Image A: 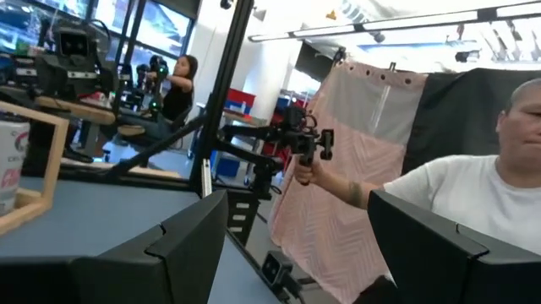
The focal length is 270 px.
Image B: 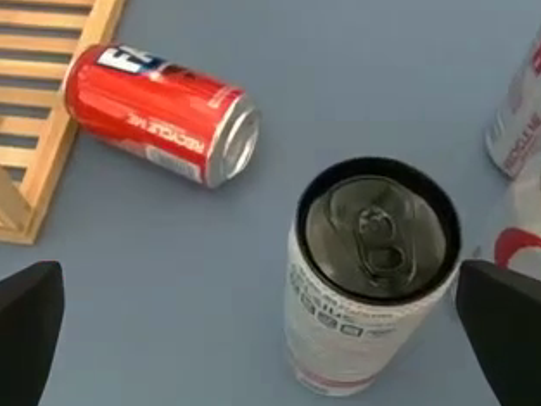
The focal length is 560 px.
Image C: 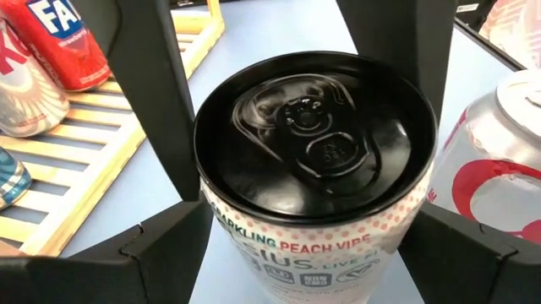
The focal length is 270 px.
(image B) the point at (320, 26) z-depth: 0.46 meters
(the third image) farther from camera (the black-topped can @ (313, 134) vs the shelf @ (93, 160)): the shelf
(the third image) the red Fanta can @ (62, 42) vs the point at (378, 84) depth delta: 0.18 meters
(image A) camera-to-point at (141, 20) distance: 3.64 meters
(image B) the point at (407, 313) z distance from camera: 0.19 meters
